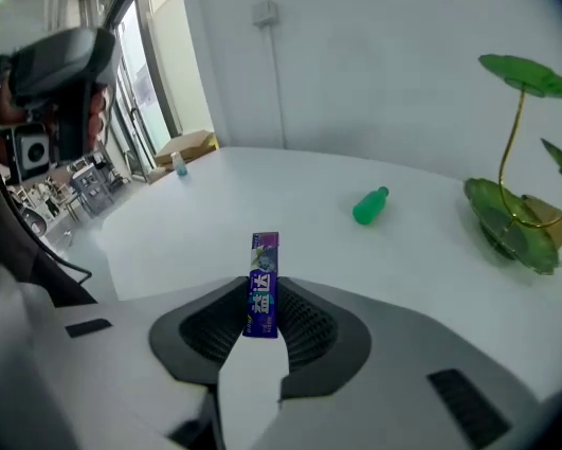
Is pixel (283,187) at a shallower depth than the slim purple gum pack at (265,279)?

no

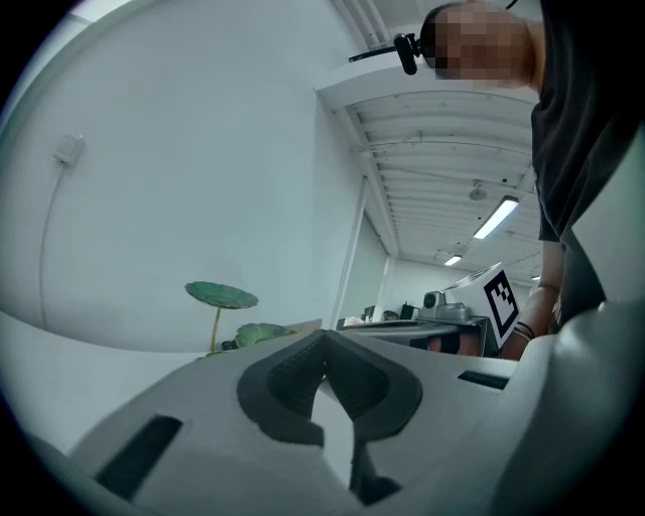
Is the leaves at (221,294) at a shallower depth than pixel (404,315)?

yes

